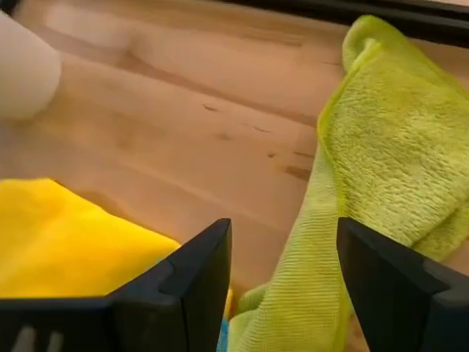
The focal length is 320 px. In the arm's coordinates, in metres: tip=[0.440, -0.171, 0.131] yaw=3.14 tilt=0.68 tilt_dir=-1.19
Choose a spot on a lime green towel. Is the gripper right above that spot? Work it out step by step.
Lime green towel: at (408, 137)
Spot straight below the gripper: (321, 247)
Offset right in the image: about 0.064 m
Offset up in the image: about 0.075 m
Image right, in the arm's axes = (cos(yaw), sin(yaw)) = (cos(3.14), sin(3.14)) = (-1.000, 0.002)
Image up, in the arm's axes = (-sin(yaw), cos(yaw)) = (-0.002, -1.000)
Move = offset right * image right + offset up * image up = 0.064 * (-1.000, 0.002) + 0.075 * (-0.002, -1.000) = (-0.064, -0.075) m
Goal = tip + move = (0.440, -0.171) + (-0.064, -0.075) = (0.376, -0.246) m
Distance to move = sqrt((-0.064)^2 + (-0.075)^2) = 0.099 m
Lined up (within 0.02 m)? 0.099 >= 0.02, so no
